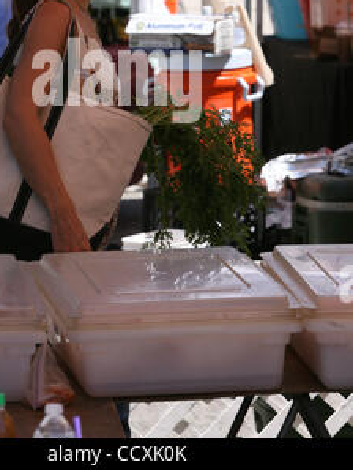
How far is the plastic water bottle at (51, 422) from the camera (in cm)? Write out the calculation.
Edge pixels: (32, 433), (74, 433)
True span ≈ 6.8 cm
Span in the image = 74 − 32 = 42 px
Focal length ≈ 2140 px
Depth = focal length × true span / span in the image = 2140 × 6.8 / 42 = 346.5 cm
